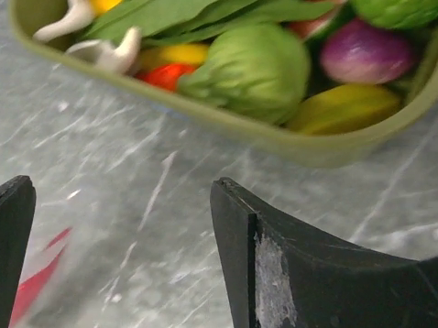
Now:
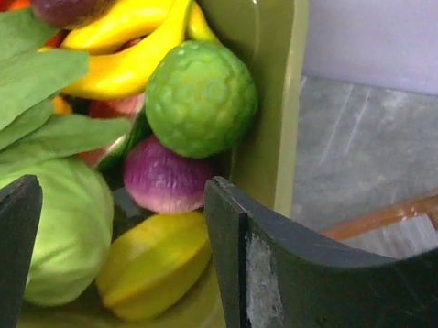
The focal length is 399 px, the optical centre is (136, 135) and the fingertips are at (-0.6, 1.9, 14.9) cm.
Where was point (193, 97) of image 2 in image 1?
out of view
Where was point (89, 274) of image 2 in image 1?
[283, 106]
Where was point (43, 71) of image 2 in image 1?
out of view
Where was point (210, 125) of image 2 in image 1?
out of view
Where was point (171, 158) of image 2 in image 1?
[367, 31]
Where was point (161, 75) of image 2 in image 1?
out of view
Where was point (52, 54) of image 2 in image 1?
out of view
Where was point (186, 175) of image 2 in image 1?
[379, 45]
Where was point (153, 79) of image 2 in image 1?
out of view
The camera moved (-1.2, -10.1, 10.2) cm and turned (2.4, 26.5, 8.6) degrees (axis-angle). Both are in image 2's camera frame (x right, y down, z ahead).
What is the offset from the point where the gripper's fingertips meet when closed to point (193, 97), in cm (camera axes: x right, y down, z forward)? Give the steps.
Same point in image 1: out of view, so can't triangulate
Depth ≈ 23.1 cm
Right of the camera = (x - centre x) * depth / focal length = (193 - 136) * 23.1 / 399 = 3.3 cm
Down from the camera = (y - centre y) * depth / focal length = (97 - 135) * 23.1 / 399 = -2.2 cm
From the fingertips = (right, down, depth) - fingertips = (3.3, -2.2, 23.1) - (-0.6, 1.9, 14.9) = (3.9, -4.1, 8.2) cm
Between the fingers? no
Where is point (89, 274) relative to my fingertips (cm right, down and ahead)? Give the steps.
Same point in image 1: (283, 106)
Lens distortion: small
Corrected for the turn = (283, 106) rotated by (-2.4, -26.5, -8.6) degrees = (88, 117)
Disparity in y = 117 - 274 = -157 px
Pixels from centre = 117 - 135 = -18 px
Depth = (focal length * move down - pixels from centre * move ahead) / disparity = (399 * (-10.1) - (-18) * 10.2) / (-157) = (-4029.9 - (-183.6)) / (-157) = -3846.3 / (-157) = 24.5 cm
Right of the camera = (x - centre x) * depth / focal length = (89 - 136) * 24.5 / 399 = -2.9 cm
Down from the camera = (y - centre y) * depth / focal length = (274 - 135) * 24.5 / 399 = 8.5 cm
From the fingertips = (right, down, depth) - fingertips = (-2.9, 8.5, 24.5) - (-0.6, 1.9, 14.9) = (-2.3, 6.6, 9.6) cm
Between the fingers? no
